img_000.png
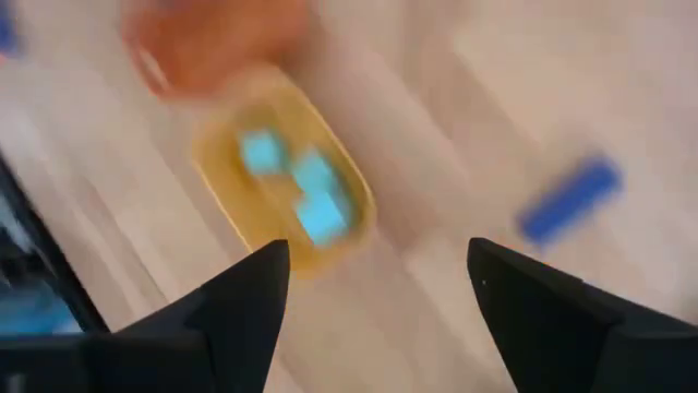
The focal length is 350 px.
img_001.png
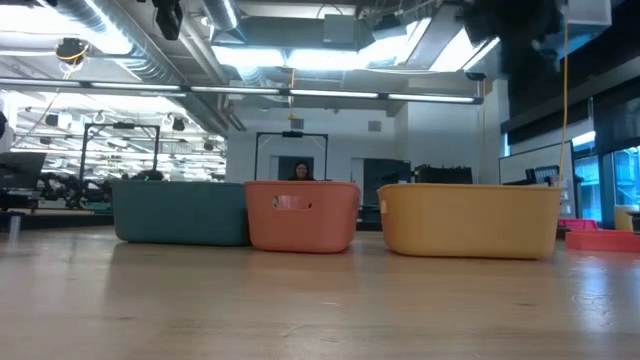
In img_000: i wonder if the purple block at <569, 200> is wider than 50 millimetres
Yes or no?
no
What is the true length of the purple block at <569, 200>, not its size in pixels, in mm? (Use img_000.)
I'd guess 68 millimetres.
